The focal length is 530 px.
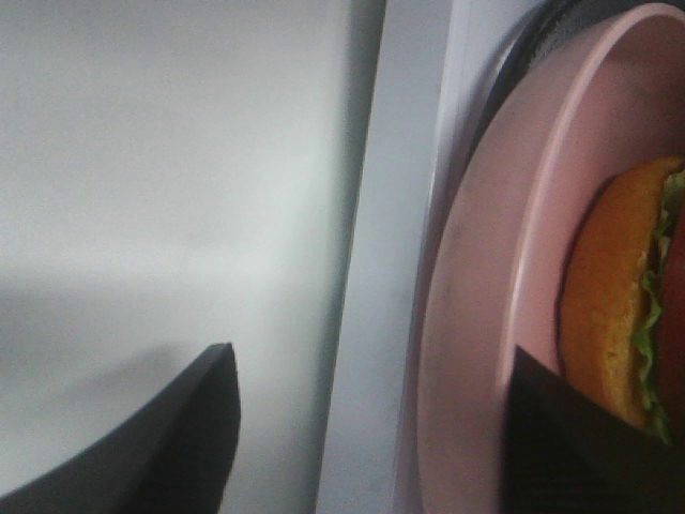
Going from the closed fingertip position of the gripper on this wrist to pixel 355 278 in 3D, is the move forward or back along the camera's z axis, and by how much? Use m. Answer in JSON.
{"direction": "forward", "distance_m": 0.036}

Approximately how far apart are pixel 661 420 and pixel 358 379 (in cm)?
11.0

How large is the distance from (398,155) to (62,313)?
0.313 ft

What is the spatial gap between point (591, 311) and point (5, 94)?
0.186 meters

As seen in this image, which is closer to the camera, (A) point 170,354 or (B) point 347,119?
(A) point 170,354

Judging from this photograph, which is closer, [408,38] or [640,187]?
[408,38]

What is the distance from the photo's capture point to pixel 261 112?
6.31 inches

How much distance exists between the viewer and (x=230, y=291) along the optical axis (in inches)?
6.27

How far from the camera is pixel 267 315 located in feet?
0.551

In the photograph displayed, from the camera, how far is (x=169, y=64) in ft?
0.465

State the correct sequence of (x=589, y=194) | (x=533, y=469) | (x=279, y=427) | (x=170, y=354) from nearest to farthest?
(x=533, y=469) → (x=170, y=354) → (x=279, y=427) → (x=589, y=194)

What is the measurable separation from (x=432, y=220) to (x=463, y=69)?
0.144ft

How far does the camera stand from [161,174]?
143 mm

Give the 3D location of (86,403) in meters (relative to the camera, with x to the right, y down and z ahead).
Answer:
(-0.065, 0.042, 0.136)

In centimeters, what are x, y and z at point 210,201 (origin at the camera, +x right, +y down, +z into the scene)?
(-3.8, -1.0, 15.2)

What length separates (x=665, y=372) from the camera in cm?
17.8

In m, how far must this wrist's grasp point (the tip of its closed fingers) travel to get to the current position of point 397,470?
0.036

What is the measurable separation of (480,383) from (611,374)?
0.344ft

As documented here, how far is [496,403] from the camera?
95mm

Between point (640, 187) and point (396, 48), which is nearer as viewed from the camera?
point (396, 48)

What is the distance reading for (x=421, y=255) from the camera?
0.466 ft

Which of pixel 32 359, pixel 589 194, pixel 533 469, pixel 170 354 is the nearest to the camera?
pixel 533 469

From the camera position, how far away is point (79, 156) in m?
0.130

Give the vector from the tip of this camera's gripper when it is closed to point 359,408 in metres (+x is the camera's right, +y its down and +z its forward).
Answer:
(0.004, 0.016, 0.028)

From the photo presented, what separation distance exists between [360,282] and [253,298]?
0.113 ft

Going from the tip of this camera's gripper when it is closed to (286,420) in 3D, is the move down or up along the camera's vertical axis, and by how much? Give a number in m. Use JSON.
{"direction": "down", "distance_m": 0.029}

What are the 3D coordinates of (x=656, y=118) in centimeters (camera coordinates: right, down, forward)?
(11.6, -4.4, 20.0)
